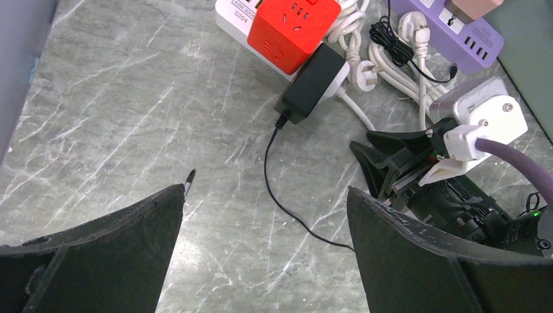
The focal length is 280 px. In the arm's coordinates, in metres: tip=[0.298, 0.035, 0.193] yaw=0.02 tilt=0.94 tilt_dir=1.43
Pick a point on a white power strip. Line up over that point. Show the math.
White power strip: pixel (237, 23)
Where the gripper would land: (238, 178)
Gap right in the image ≈ -0.006 m
Gap up in the image ≈ 0.164 m
Image right, in the arm's axes = (cos(yaw), sin(yaw)) = (cos(0.02), sin(0.02)) = (1.000, 0.020)
Image up, in the arm's axes = (-sin(yaw), cos(yaw)) = (-0.020, 1.000)
Move = gap right × image right + gap up × image up = -0.006 × (1.000, 0.020) + 0.164 × (-0.020, 1.000) = (-0.009, 0.164) m
Goal = tip + move = (0.298, 0.035) + (-0.009, 0.164) = (0.289, 0.199) m
Distance to move = √((-0.009)² + 0.164²) = 0.164 m
Lined up already (within 0.02 m)? 0.164 ≥ 0.02, so no
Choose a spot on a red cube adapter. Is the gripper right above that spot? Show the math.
Red cube adapter: pixel (293, 22)
Where the gripper would land: (238, 178)
Gap right in the image ≈ 0.038 m
Gap up in the image ≈ 0.138 m
Image right, in the arm's axes = (cos(yaw), sin(yaw)) = (cos(0.02), sin(0.02)) = (1.000, 0.020)
Image up, in the arm's axes = (-sin(yaw), cos(yaw)) = (-0.020, 1.000)
Move = gap right × image right + gap up × image up = 0.038 × (1.000, 0.020) + 0.138 × (-0.020, 1.000) = (0.035, 0.139) m
Goal = tip + move = (0.298, 0.035) + (0.035, 0.139) = (0.333, 0.174) m
Distance to move = √(0.035² + 0.139²) = 0.143 m
Lined up (within 0.02 m)? 0.143 ≥ 0.02, so no
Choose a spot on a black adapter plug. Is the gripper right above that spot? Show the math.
Black adapter plug: pixel (302, 94)
Where the gripper would land: (238, 178)
Gap right in the image ≈ 0.053 m
Gap up in the image ≈ 0.081 m
Image right, in the arm's axes = (cos(yaw), sin(yaw)) = (cos(0.02), sin(0.02)) = (1.000, 0.020)
Image up, in the arm's axes = (-sin(yaw), cos(yaw)) = (-0.020, 1.000)
Move = gap right × image right + gap up × image up = 0.053 × (1.000, 0.020) + 0.081 × (-0.020, 1.000) = (0.051, 0.082) m
Goal = tip + move = (0.298, 0.035) + (0.051, 0.082) = (0.349, 0.117) m
Distance to move = √(0.051² + 0.082²) = 0.097 m
Lined up (within 0.02 m)? 0.097 ≥ 0.02, so no
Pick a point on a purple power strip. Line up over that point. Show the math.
Purple power strip: pixel (469, 44)
Where the gripper would land: (238, 178)
Gap right in the image ≈ 0.281 m
Gap up in the image ≈ 0.169 m
Image right, in the arm's axes = (cos(yaw), sin(yaw)) = (cos(0.02), sin(0.02)) = (1.000, 0.020)
Image up, in the arm's axes = (-sin(yaw), cos(yaw)) = (-0.020, 1.000)
Move = gap right × image right + gap up × image up = 0.281 × (1.000, 0.020) + 0.169 × (-0.020, 1.000) = (0.278, 0.175) m
Goal = tip + move = (0.298, 0.035) + (0.278, 0.175) = (0.576, 0.210) m
Distance to move = √(0.278² + 0.175²) = 0.328 m
Lined up already (within 0.02 m)? 0.328 ≥ 0.02, so no
